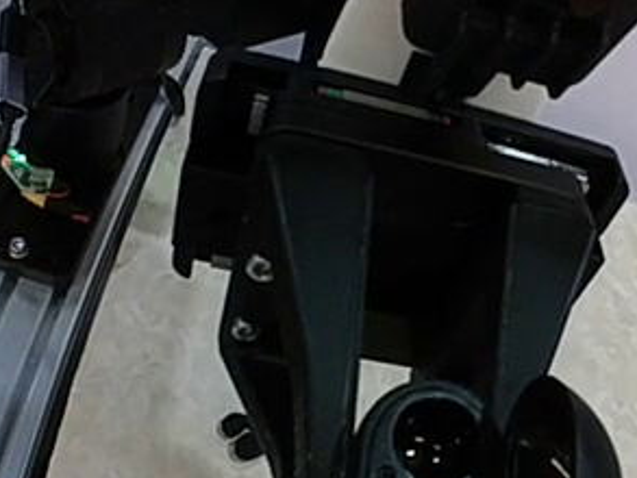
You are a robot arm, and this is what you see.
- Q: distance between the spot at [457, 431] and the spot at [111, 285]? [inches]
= 13.2
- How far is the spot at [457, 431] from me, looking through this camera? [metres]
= 0.111
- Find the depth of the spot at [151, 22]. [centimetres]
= 36.0
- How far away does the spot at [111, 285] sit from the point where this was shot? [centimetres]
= 41.5
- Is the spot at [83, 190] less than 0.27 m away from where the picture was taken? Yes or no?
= no
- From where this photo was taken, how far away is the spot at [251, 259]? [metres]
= 0.155
